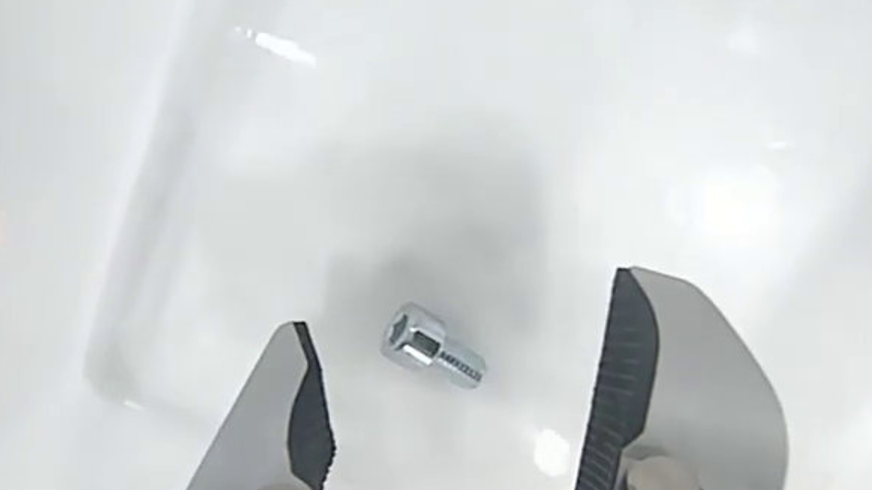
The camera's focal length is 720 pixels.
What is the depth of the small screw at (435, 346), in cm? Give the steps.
True size ≈ 2.2 cm
Opposite edges: (389, 327), (484, 368)
Size in pixels = √((484 − 389)² + (368 − 327)²) = 103 px
Distance = focal length × true size ÷ size in pixels = 720 × 2.2 ÷ 103 = 15.4 cm
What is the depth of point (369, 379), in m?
0.16
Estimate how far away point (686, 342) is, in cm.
9.7
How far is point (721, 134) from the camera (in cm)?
14.0
